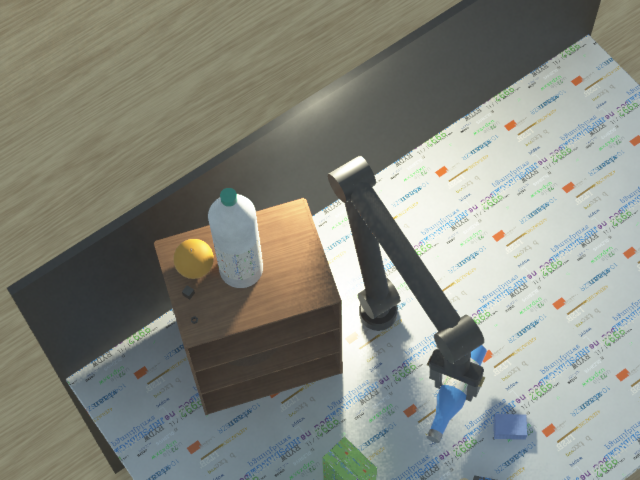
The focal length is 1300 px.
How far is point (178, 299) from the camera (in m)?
2.574
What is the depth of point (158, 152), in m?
4.069
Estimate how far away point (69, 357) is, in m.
2.868
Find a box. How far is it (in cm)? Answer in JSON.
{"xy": [510, 426], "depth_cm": 283.9}
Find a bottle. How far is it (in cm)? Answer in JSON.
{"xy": [236, 239], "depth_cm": 238.6}
